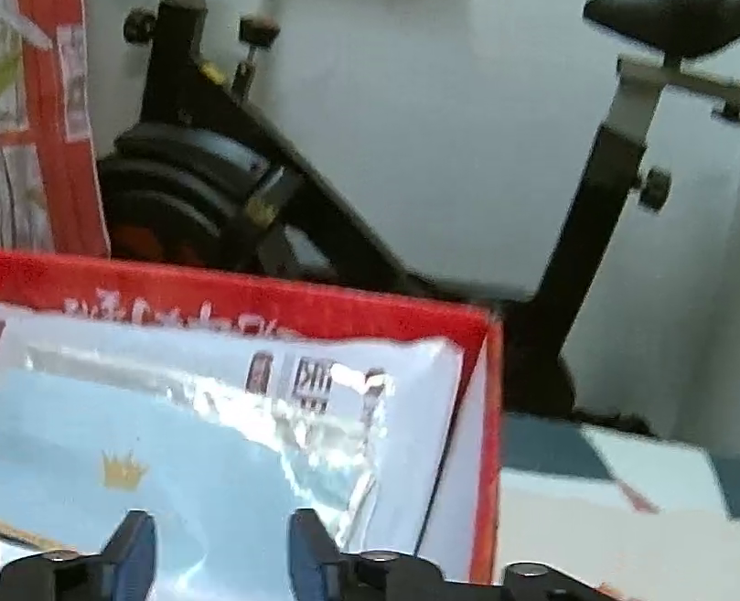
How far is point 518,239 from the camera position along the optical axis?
112.0cm

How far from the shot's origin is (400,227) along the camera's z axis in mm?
1166

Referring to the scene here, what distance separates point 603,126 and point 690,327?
0.499 metres

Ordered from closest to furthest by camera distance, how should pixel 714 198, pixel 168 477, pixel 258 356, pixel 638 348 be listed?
pixel 168 477, pixel 258 356, pixel 714 198, pixel 638 348

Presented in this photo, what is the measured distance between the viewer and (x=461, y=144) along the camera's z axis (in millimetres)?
1092

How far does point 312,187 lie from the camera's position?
2.945 feet

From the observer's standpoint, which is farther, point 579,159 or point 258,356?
point 579,159

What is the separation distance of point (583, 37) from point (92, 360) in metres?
0.944

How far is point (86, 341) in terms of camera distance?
0.298m

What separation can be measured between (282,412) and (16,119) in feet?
1.961

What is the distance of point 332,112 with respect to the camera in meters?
1.126

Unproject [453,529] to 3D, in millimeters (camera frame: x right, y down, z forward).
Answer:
(30, 75, 219)

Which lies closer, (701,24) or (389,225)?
(701,24)

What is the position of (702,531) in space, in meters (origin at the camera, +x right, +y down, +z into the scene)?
(0.208, 0.130, 0.363)

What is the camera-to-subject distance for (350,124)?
1123mm

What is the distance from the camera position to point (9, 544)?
0.667 feet

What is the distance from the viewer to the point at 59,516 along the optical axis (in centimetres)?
22.7

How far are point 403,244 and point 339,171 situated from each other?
0.164 metres

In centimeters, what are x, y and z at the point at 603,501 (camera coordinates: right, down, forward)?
(14.7, 11.7, 38.9)

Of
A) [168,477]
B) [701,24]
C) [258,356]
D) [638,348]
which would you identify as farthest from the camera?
[638,348]

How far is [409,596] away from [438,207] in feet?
3.531

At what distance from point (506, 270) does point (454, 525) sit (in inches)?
37.59

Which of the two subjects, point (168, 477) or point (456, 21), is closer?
point (168, 477)
